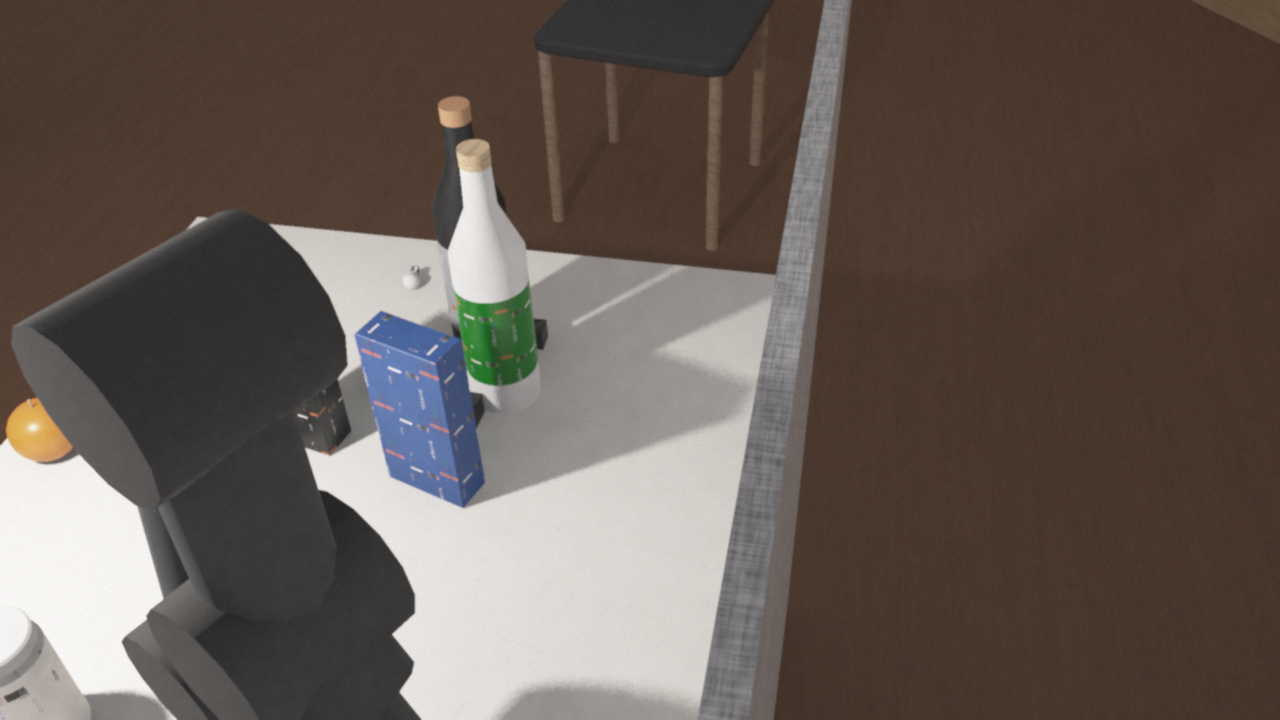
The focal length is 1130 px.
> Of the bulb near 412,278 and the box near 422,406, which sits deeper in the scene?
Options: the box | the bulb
the bulb
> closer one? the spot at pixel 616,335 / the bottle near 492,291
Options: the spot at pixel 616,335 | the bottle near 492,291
the bottle near 492,291
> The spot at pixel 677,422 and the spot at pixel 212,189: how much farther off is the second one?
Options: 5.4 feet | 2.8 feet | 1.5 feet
5.4 feet
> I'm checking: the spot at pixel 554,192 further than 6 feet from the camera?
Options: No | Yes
Yes
